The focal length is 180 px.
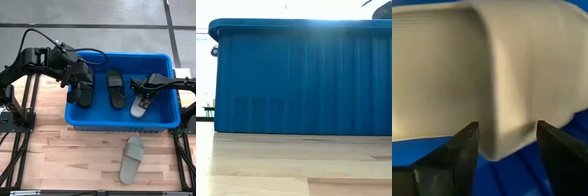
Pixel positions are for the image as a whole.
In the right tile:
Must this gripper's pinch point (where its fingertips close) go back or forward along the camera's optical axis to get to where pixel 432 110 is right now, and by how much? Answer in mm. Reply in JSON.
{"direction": "forward", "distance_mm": 33}

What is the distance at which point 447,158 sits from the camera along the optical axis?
63mm

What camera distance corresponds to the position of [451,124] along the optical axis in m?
0.15

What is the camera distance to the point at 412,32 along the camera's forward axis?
0.12m

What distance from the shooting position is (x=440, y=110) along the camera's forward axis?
0.472 feet

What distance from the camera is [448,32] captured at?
124 millimetres

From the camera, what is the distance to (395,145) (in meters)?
0.15

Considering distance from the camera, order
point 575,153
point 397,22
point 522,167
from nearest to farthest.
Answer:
point 575,153
point 397,22
point 522,167

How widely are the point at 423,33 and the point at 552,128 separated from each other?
10.2cm

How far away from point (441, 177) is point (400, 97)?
0.329 ft

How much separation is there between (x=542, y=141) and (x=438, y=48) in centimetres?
9.3

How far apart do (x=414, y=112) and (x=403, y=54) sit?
4.5 cm

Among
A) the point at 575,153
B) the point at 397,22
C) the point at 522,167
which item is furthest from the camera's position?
the point at 522,167

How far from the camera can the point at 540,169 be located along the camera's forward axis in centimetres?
13.7

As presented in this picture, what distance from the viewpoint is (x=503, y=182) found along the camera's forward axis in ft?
0.48

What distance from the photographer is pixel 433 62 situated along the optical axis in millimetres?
129

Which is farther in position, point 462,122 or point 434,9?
point 462,122

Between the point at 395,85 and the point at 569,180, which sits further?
the point at 395,85

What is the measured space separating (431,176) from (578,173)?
0.05 meters

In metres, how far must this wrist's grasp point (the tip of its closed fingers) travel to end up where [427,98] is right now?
0.07

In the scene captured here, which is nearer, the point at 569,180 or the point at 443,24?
the point at 569,180

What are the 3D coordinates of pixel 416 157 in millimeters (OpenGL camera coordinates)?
(-67, -53, -161)

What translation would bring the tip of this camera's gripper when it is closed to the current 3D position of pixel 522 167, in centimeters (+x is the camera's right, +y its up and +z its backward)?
(1.5, -3.9, -3.7)

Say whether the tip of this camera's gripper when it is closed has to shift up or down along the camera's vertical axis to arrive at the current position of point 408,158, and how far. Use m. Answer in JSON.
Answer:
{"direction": "down", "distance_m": 0.036}

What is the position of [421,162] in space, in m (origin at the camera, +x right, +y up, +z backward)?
(-0.023, -0.022, -0.061)

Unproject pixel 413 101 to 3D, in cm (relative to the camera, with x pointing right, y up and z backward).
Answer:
(-5.8, -0.3, -13.5)

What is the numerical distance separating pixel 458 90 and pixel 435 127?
37 millimetres
